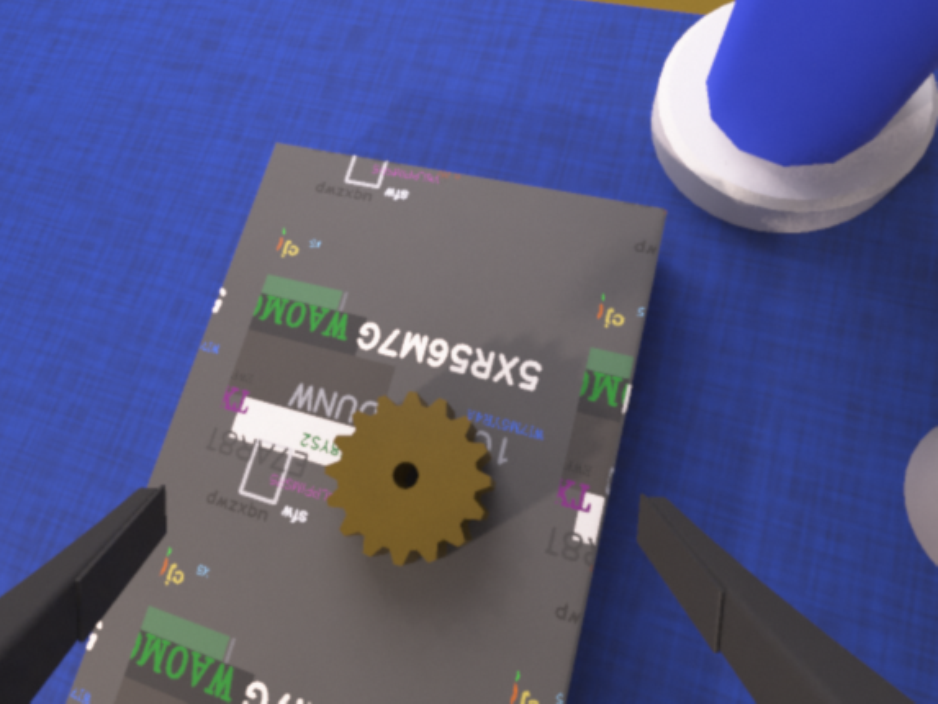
> What is the distance that the fingertips are from the book at column 321, row 347?
A) 18 cm B) 8 cm
B) 8 cm
> How much does the wrist need to advance for the fingertips to be even with the gear at column 388, row 469? Round it.
3 cm.
> how far ahead along the gripper direction is pixel column 462, row 4
A) 5 cm B) 9 cm C) 17 cm
C) 17 cm
> In the wrist cam view, is pixel column 462, row 4 up or down from where the gripper points, and by how much?
A) 16 cm down B) 16 cm up
B) 16 cm up
> fingertips to pixel column 706, row 351, forward component along the gripper's axis only?
A) 4 cm B) 8 cm
B) 8 cm
> In the tool frame, what's the up/down move from the current aim to pixel column 706, row 351?
A) 2 cm down B) 2 cm up
B) 2 cm up
> How much approach distance remains between the fingertips and pixel column 259, row 18?
A) 18 cm B) 13 cm
A) 18 cm
